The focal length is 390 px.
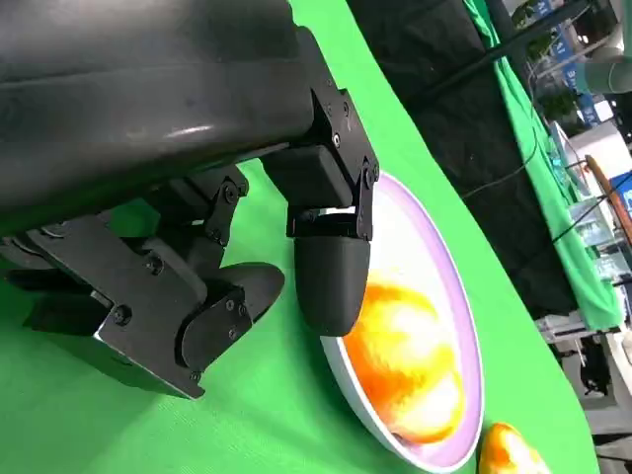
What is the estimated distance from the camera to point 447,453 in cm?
23.5

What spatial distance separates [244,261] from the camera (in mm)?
188

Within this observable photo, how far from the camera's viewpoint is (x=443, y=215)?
0.451 metres

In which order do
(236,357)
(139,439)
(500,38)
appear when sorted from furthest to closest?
(500,38) > (236,357) > (139,439)

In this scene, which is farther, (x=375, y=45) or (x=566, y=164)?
(x=566, y=164)

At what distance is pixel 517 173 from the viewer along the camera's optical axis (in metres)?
0.802

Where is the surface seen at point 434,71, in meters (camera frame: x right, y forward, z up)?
(0.226, 0.775, 0.336)

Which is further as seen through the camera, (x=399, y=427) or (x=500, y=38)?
(x=500, y=38)

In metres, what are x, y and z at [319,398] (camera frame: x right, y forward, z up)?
(-0.001, 0.193, -0.080)

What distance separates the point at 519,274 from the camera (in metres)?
0.903

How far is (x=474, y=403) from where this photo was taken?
291mm

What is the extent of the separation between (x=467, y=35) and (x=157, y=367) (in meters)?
0.822

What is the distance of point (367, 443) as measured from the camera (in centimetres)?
20.8

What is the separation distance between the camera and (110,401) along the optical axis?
123mm

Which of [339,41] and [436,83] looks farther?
[436,83]

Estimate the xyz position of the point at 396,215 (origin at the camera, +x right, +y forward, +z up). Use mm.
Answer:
(62, 323, 19)

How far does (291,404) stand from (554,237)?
83.6 cm

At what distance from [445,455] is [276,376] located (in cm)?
13.0

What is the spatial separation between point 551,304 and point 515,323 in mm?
488

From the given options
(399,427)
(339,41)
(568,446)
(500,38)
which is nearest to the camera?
(399,427)

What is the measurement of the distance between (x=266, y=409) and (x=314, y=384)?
1.34 inches

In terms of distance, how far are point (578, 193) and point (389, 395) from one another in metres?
1.257

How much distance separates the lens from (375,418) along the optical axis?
187 mm
